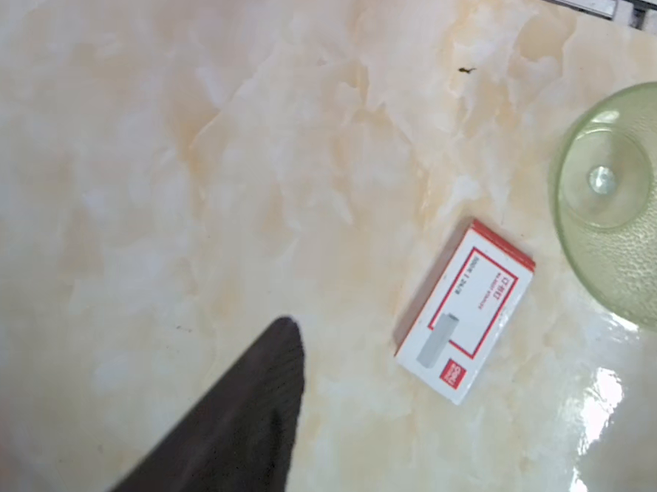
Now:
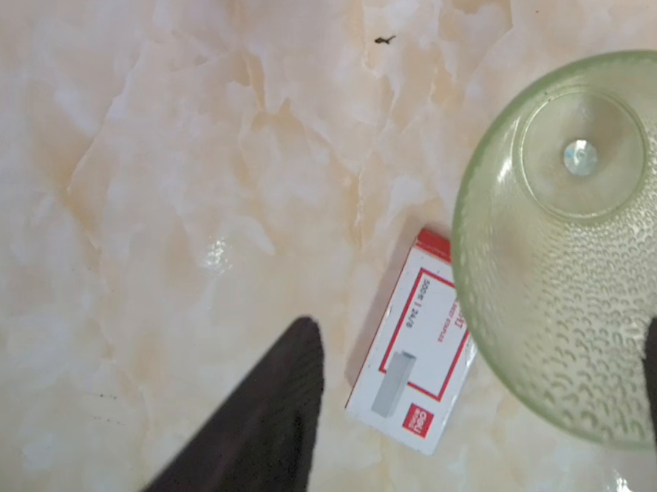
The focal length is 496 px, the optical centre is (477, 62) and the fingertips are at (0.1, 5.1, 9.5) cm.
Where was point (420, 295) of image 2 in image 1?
[470, 268]
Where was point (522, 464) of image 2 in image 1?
[527, 429]
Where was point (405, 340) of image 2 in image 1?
[452, 304]
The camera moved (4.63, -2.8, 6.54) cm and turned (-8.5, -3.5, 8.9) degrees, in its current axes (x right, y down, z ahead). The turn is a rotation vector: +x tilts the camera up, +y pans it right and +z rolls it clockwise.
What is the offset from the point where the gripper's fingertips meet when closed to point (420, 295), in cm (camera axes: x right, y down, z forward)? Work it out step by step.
Same point in image 1: (470, 268)
Lens distortion: small
Corrected for the turn = (470, 268) rotated by (8.5, 3.5, -8.9) degrees = (525, 183)
Parallax in y = 183 - 295 = -112 px
Pixels from centre = 183 - 62 = 121 px
Depth = (focal length × move down - pixels from centre × move ahead) / parallax = (496 × (-2.8) - 121 × 6.54) / (-112) = (-1388.8 - 791.34) / (-112) = -2180.14 / (-112) = 19.5 cm
Right of the camera ≈ -2.2 cm
Down from the camera ≈ 8.5 cm
Offset = (right, down, depth) - fingertips = (-2.2, 8.5, 19.5) - (0.1, 5.1, 9.5) = (-2.3, 3.4, 10.0) cm
Between the fingers? no
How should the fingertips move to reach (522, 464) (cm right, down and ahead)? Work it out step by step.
Same point in image 1: (527, 429)
Lens distortion: small
Corrected for the turn = (527, 429) rotated by (8.5, 3.5, -8.9) degrees = (598, 316)
Parallax in y = 316 - 464 = -148 px
Pixels from centre = 316 - 62 = 254 px
Depth = (focal length × move down - pixels from centre × move ahead) / parallax = (496 × (-2.8) - 254 × 6.54) / (-148) = (-1388.8 - 1661.16) / (-148) = -3049.96 / (-148) = 20.6 cm
Right of the camera ≈ 1.9 cm
Down from the camera ≈ 15.6 cm
Offset = (right, down, depth) - fingertips = (1.9, 15.6, 20.6) - (0.1, 5.1, 9.5) = (1.8, 10.5, 11.1) cm
Between the fingers? no
